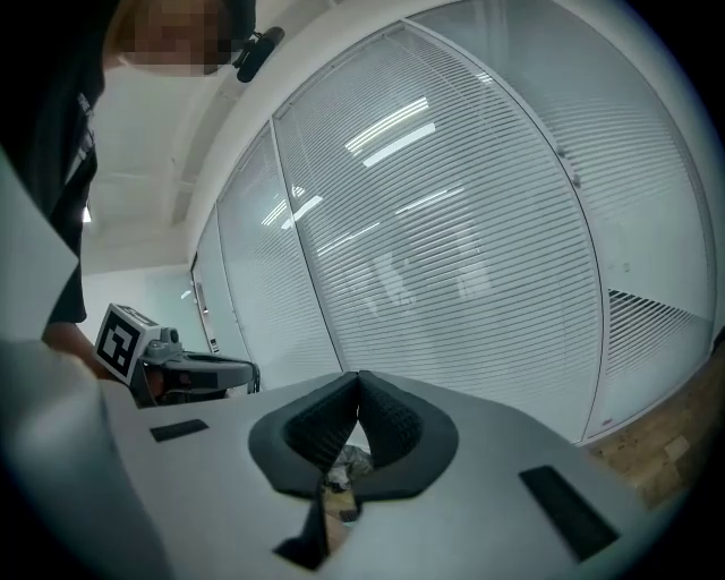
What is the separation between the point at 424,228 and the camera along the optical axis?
1.840 feet

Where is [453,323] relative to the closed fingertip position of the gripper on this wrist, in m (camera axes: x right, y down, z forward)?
(0.331, 0.075, 0.450)

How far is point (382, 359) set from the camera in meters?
0.72

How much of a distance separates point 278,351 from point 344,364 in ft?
1.94

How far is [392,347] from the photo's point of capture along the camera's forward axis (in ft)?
2.26

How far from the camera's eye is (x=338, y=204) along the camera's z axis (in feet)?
2.35

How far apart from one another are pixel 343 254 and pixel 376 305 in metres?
0.26

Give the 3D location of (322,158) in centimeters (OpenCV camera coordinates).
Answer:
(-19.8, -64.3, 72.1)

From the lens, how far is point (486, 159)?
1.349ft

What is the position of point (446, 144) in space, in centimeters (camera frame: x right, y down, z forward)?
(29.9, -50.5, 46.3)

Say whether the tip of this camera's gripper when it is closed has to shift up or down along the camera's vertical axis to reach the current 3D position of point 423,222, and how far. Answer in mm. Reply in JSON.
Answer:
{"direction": "up", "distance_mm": 279}

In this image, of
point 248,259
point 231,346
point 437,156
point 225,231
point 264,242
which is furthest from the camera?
point 231,346

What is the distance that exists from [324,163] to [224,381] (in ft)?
2.99

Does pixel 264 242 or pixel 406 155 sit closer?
pixel 406 155

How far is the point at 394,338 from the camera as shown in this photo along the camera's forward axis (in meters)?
0.68

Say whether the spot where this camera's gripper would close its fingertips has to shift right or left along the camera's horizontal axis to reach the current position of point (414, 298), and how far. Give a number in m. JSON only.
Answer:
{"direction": "right", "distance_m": 0.199}

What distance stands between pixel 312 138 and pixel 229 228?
3.638 ft

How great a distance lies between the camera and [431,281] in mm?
578

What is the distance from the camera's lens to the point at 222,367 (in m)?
0.14

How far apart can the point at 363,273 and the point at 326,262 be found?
0.20 meters

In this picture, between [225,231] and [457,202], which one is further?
[225,231]

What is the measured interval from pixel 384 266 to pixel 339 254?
22.0cm

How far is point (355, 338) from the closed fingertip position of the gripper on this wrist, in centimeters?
69.4

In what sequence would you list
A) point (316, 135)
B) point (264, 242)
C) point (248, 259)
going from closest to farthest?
point (316, 135) → point (264, 242) → point (248, 259)

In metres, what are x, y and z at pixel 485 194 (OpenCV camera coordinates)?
(0.396, -0.299, 0.441)

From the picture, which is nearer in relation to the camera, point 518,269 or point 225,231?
point 518,269

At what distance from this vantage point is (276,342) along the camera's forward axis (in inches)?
43.04
